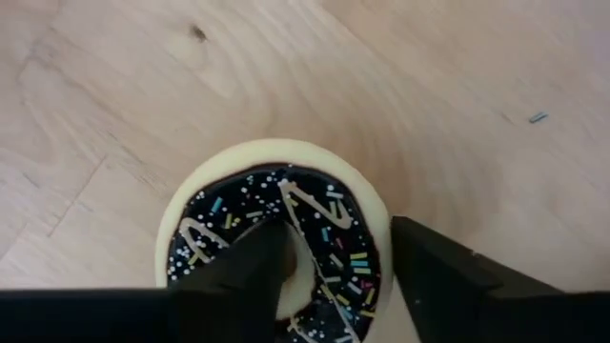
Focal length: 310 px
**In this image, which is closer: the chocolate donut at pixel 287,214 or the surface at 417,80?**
The chocolate donut at pixel 287,214.

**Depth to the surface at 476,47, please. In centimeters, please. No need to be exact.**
11 centimeters.

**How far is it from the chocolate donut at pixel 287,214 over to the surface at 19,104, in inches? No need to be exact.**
5 inches.

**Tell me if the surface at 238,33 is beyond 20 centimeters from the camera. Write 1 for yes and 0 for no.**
0

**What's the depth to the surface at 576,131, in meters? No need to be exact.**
0.11 meters.

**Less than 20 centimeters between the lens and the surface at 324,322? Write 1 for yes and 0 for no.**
1

